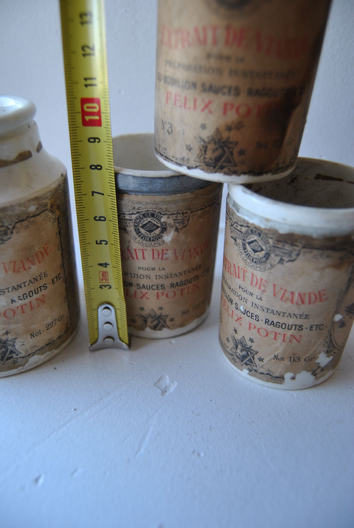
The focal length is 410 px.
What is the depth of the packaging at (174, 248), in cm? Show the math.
Edges: (151, 133), (167, 337)
True size ≈ 9.6 cm
Apparent size = √((167 − 151)² + (337 − 133)²) = 205 px
Distance from the camera = focal length × true size ÷ apparent size = 410 × 9.6 ÷ 205 = 19.2 cm
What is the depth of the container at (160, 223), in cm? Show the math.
Edges: (151, 133), (167, 337)
True size ≈ 9.6 cm
Apparent size = √((167 − 151)² + (337 − 133)²) = 205 px
Distance from the camera = focal length × true size ÷ apparent size = 410 × 9.6 ÷ 205 = 19.2 cm
